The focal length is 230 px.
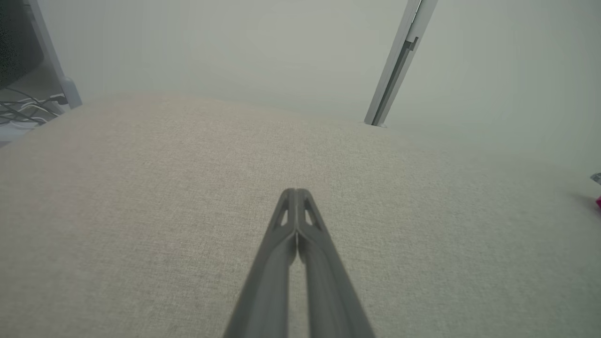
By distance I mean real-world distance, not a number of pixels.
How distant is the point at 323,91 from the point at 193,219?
60.6cm

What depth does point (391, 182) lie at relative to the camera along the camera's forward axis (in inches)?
11.25

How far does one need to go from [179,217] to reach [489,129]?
0.965 m

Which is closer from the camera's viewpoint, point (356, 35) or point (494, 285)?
point (494, 285)

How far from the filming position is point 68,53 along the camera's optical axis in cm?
63.1

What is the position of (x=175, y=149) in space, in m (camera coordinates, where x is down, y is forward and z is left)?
(-0.036, 0.274, 0.149)

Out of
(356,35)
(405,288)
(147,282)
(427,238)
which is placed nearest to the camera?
(147,282)

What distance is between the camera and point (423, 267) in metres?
0.203

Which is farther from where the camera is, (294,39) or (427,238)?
(294,39)

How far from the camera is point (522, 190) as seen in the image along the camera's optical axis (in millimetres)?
341

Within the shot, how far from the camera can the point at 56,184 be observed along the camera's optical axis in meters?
0.210

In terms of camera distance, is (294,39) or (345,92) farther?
(345,92)

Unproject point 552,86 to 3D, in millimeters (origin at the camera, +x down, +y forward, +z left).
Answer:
(-291, 666, -782)

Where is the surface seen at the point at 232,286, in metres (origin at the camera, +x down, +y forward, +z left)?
(0.079, 0.168, 0.050)

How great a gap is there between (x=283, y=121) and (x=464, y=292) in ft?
1.049

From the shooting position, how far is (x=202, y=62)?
2.125 feet

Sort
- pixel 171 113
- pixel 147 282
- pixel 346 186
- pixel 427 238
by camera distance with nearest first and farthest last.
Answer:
pixel 147 282
pixel 427 238
pixel 346 186
pixel 171 113

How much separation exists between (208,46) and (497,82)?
2.806ft

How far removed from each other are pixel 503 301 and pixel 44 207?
413 millimetres

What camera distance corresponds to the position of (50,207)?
0.191 meters

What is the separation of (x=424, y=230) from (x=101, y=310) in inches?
10.86

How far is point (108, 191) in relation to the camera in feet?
0.695

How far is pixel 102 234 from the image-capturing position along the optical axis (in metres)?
0.180
